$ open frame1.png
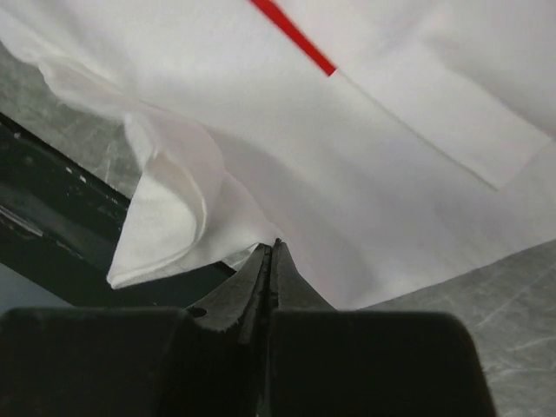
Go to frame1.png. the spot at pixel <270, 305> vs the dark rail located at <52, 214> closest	the spot at pixel <270, 305>
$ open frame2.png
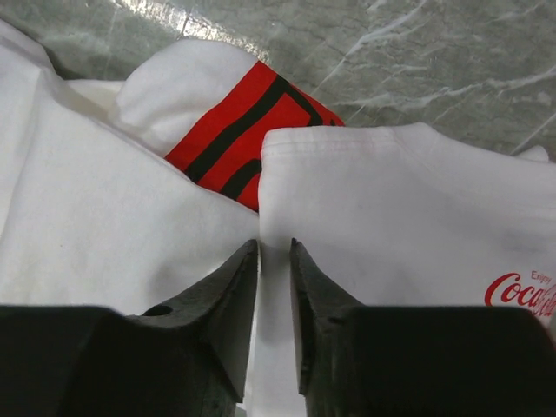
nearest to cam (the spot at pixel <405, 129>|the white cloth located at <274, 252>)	the white cloth located at <274, 252>
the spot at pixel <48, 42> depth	18.9 centimeters
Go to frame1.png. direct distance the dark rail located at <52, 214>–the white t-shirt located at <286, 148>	18.7 centimeters
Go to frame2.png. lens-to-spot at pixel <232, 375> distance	8.4 centimeters
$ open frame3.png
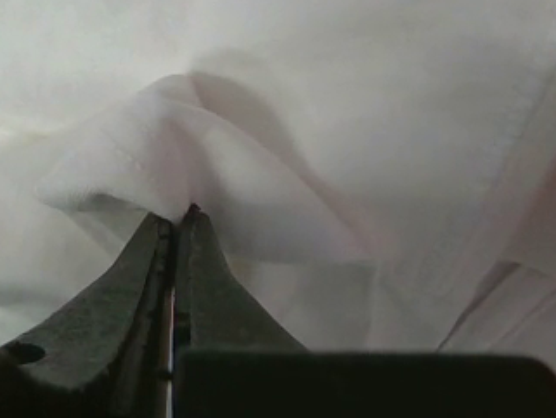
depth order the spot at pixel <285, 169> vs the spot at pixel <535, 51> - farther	the spot at pixel <285, 169>
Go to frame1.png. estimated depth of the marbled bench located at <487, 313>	24.3 centimeters
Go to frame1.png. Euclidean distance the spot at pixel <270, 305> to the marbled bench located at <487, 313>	22.5 centimeters
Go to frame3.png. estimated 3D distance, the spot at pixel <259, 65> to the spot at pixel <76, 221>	6.3 centimeters
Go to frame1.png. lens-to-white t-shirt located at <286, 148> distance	21.3 centimeters
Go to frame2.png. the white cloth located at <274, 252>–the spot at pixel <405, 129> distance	9.3 centimeters
